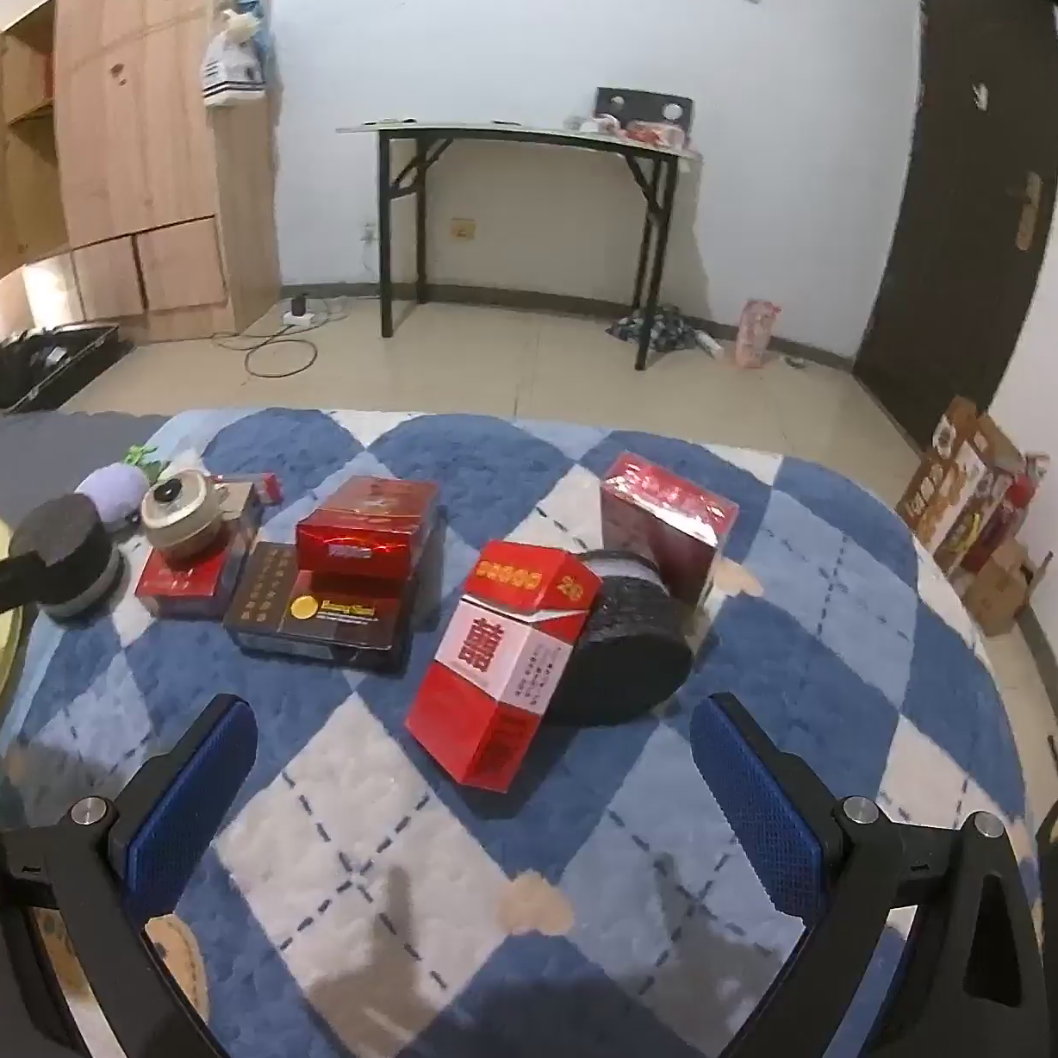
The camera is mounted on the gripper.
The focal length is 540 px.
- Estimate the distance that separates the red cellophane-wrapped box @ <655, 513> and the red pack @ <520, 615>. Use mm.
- approx. 80 millimetres
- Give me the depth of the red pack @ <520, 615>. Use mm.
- approx. 214 millimetres
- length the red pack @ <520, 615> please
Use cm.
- approx. 10.3 centimetres
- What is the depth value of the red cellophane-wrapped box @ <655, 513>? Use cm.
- approx. 23.5 centimetres
